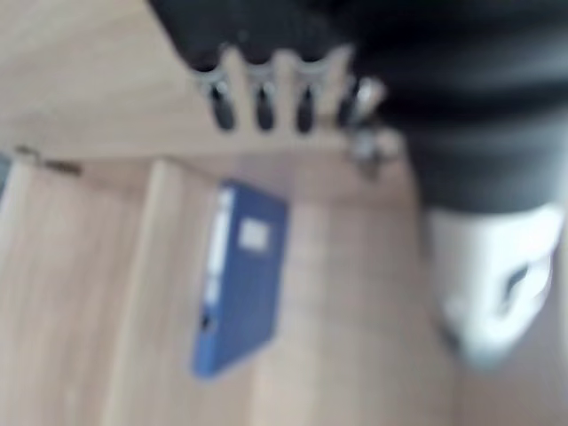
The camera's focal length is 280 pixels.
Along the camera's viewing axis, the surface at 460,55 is 7.9 cm out.
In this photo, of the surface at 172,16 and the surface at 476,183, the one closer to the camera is the surface at 172,16.
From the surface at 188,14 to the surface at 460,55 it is 7.7 cm.
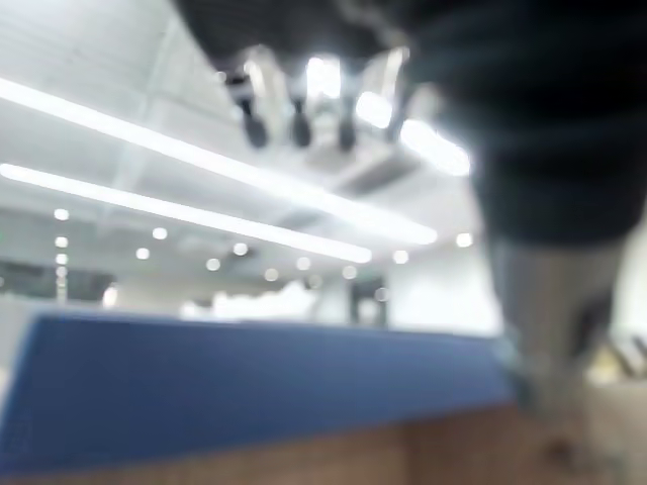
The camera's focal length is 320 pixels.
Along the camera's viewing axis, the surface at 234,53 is 8.7 cm out.
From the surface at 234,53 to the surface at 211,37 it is 0.6 cm.
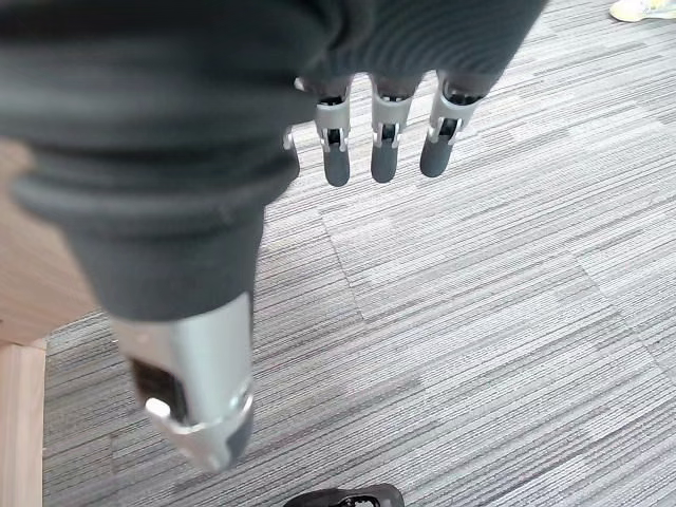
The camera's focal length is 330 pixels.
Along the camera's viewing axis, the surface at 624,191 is 66.8 cm out.
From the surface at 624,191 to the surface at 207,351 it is 88.3 cm.
